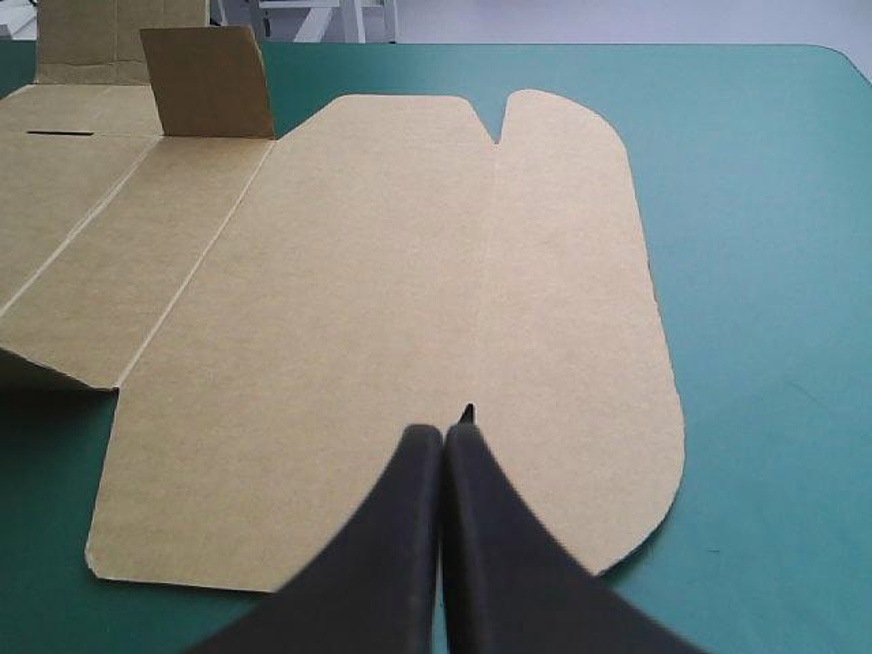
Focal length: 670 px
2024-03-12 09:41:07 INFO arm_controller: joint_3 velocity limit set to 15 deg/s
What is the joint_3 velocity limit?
15 deg/s
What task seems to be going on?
The robot seems to be about to fold a flat piece of cardboard into a box.
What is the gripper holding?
Nothing visible
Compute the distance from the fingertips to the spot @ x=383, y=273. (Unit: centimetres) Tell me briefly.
About 29.2 centimeters from the spot @ x=383, y=273.
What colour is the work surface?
Dark green
